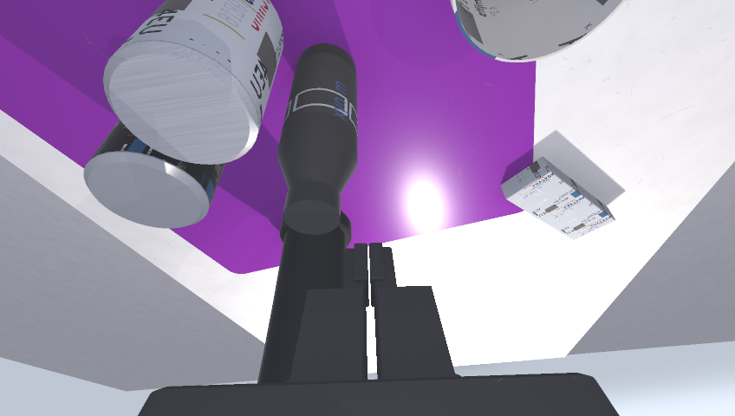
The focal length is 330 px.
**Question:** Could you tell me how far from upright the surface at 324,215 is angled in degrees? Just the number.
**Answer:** 90

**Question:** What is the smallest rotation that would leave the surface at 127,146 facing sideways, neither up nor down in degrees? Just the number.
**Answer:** 0

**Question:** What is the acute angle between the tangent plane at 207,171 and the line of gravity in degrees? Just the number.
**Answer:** 0

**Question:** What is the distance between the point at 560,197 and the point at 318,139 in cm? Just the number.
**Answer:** 30

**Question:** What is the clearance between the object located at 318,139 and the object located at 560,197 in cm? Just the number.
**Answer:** 21

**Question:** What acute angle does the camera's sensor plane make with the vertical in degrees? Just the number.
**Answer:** 40

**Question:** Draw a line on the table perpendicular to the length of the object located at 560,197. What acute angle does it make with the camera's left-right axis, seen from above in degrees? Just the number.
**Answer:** 52

